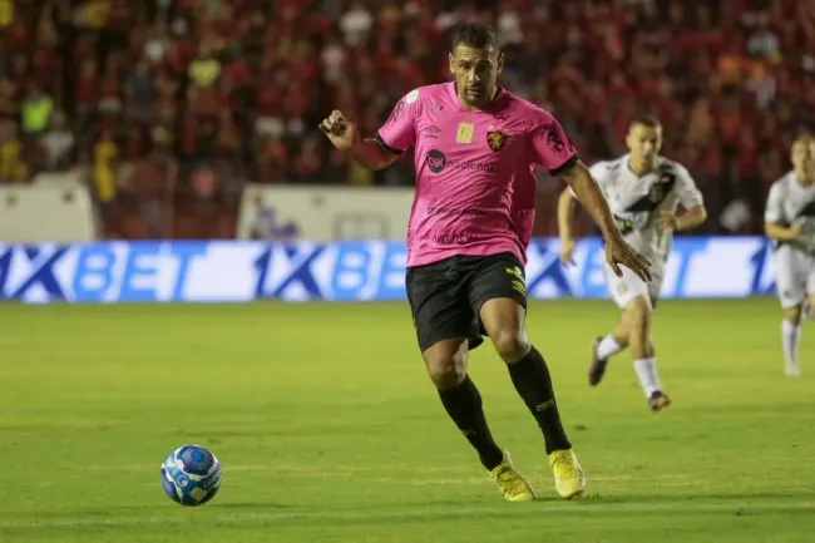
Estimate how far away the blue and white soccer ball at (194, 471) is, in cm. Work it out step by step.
Edges: (190, 443), (190, 506)
True size ≈ 29.4 cm
Size in pixels = 506 - 443 = 63 px
Focal length ≈ 3590 px
Distance from the camera = focal length * true size / size in pixels = 3590 * 29.4 / 63 = 1675.3 cm
